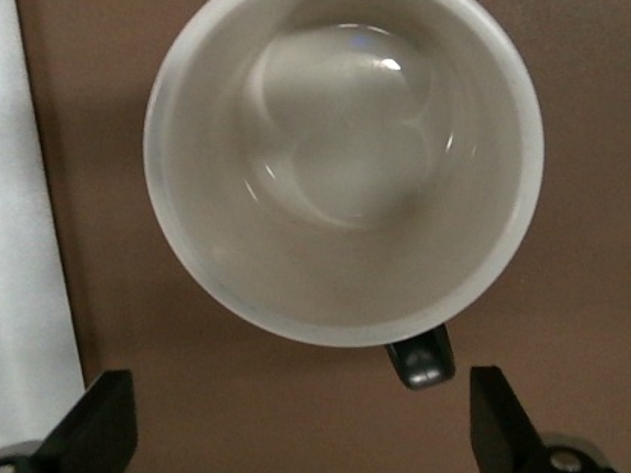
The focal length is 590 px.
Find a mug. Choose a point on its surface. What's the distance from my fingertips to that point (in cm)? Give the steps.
Where the fingertips would meet: pixel (303, 378), depth ≈ 16.4 cm
Mug: pixel (345, 147), depth ≈ 22.2 cm
Forward = object depth - fingertip depth = 22.2 - 16.4 = 5.8 cm
Right of the fingertips ≈ 1.2 cm
Down from the fingertips ≈ -6.6 cm
Distance = sqrt(forward^2 + right^2 + down^2) = sqrt(5.8^2 + 1.2^2 + (-6.6)^2) = 8.9 cm
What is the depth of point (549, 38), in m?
0.213
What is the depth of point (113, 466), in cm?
13.5
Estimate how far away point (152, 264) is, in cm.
23.8
